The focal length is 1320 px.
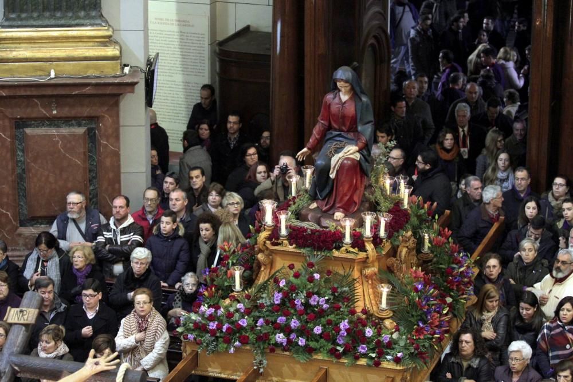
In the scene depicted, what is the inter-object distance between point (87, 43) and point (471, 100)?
547 cm

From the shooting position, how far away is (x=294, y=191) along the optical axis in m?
12.7

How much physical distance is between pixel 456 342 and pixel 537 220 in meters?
2.23

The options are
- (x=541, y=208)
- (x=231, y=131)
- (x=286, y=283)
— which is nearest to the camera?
(x=286, y=283)

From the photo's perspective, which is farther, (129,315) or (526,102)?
(526,102)

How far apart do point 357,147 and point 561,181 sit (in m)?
3.25

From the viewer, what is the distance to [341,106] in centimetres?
1189

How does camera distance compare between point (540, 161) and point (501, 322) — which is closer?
point (501, 322)

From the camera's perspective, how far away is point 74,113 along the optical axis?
14.3 m

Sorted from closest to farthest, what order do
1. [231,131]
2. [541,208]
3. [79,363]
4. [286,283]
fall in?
[79,363] < [286,283] < [541,208] < [231,131]

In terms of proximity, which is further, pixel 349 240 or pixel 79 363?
pixel 349 240

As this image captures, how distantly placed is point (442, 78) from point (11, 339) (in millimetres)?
12668

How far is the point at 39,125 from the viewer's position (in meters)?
14.3

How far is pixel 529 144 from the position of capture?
15.2 meters

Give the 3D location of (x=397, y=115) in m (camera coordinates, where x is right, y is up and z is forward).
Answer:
(1.42, 0.97, 16.95)

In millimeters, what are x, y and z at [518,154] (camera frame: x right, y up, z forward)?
(2728, 425, 15555)

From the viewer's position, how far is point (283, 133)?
16.2 meters

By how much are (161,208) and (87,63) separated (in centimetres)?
174

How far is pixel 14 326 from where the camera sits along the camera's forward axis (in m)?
6.93

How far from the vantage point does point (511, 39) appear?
20.6 meters

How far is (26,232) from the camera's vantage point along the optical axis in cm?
1438

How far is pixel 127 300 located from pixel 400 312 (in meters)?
2.68

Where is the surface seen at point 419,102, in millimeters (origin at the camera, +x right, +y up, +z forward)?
(1724, 1147, 17172)
